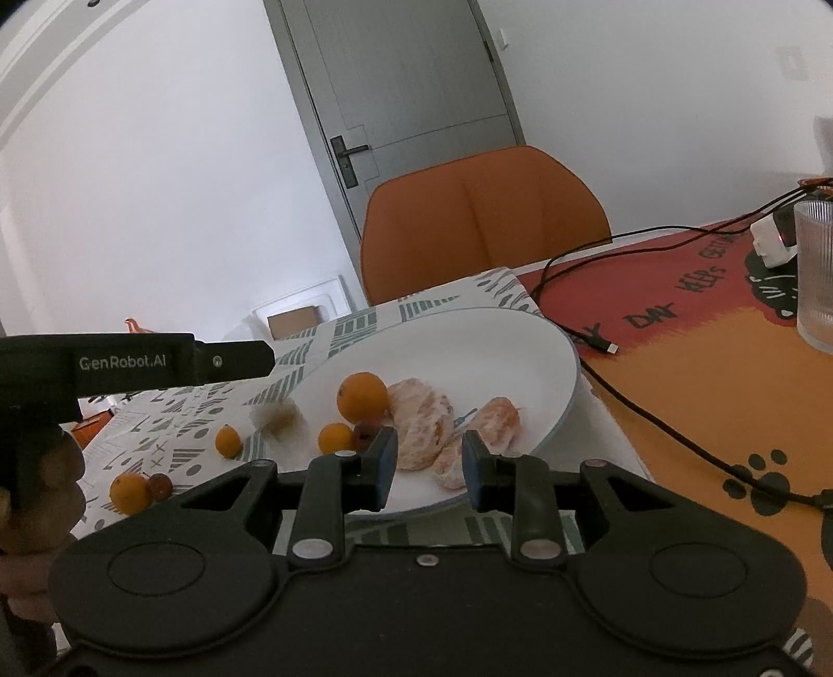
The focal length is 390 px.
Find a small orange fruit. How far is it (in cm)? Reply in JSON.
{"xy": [363, 393], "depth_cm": 26.1}
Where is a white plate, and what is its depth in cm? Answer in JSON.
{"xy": [478, 355], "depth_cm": 29.1}
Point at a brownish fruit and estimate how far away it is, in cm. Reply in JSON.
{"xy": [160, 485], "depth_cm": 26.3}
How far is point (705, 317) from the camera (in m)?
0.27
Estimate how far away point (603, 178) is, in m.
1.03
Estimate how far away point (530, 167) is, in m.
0.70
